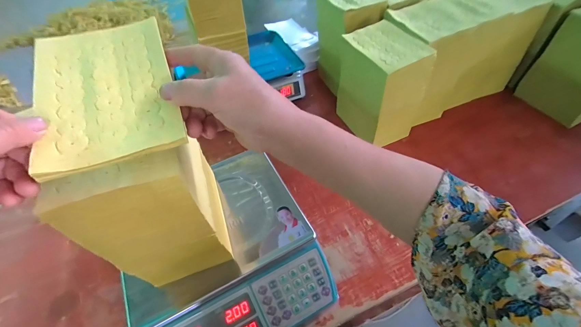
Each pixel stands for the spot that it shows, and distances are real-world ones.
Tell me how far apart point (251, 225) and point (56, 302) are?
1.285 feet

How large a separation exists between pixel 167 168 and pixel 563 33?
2.698ft

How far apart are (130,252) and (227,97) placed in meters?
0.22

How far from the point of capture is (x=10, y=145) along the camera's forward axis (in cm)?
19.8

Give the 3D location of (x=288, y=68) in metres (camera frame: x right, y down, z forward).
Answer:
(-0.005, -0.262, 0.738)

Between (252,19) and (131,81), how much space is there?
7.590 ft

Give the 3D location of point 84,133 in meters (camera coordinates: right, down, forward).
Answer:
(-0.178, -0.025, 0.230)

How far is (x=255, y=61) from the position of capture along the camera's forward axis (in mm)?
772

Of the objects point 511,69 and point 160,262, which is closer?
point 160,262

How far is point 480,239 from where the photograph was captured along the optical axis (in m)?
0.24

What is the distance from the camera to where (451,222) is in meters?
0.25

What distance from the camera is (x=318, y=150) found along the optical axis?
24.2 cm

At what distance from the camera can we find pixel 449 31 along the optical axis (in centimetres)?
55.8

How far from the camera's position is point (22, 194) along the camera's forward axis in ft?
0.70

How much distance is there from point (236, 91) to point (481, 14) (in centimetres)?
65.5

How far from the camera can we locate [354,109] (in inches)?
25.72

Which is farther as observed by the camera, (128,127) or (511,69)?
(511,69)

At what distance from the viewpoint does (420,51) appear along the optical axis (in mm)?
517

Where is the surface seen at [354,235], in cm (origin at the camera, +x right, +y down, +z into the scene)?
(12.8, 14.5, 53.8)

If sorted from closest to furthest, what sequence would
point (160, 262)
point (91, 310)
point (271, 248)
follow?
point (160, 262) → point (271, 248) → point (91, 310)

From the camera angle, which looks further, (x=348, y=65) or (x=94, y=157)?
(x=348, y=65)

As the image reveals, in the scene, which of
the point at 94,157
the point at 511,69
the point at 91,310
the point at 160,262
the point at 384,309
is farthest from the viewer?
the point at 384,309

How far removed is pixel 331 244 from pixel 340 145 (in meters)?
0.34
